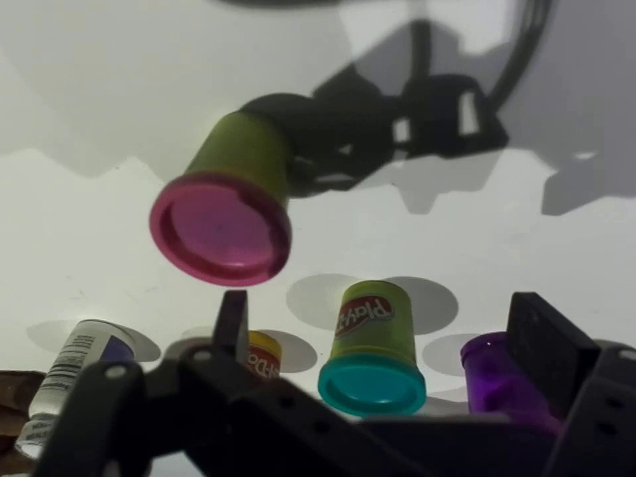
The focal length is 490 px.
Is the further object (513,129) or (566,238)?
(566,238)

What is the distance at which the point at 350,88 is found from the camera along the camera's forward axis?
0.180m

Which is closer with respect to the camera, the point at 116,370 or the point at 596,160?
the point at 116,370

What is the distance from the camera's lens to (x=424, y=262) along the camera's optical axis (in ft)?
0.800

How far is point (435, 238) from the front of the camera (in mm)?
231

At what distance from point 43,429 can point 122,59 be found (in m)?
0.215

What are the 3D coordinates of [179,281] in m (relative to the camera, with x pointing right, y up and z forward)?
(-0.080, -0.025, 0.278)

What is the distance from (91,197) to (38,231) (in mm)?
51

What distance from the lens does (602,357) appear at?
11.9 centimetres

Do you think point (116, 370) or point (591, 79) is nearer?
point (116, 370)

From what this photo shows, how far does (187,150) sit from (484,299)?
16.8cm

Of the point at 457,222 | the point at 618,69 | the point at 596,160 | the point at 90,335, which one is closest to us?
the point at 618,69

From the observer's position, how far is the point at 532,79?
17.2 cm

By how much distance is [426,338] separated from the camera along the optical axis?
29.2 centimetres

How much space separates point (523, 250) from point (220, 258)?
0.143 meters

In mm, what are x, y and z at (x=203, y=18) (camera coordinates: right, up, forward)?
(-40, 76, 167)

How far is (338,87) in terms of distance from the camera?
18.0 cm

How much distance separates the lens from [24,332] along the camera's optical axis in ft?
1.134

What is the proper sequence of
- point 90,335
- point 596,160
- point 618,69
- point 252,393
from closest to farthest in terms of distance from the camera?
point 252,393
point 618,69
point 596,160
point 90,335

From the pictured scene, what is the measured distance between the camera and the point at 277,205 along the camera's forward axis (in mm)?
156

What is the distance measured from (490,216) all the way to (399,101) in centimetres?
7.1

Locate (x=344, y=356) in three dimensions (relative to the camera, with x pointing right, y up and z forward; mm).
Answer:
(12, -55, 225)

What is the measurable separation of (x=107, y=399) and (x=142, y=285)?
199mm
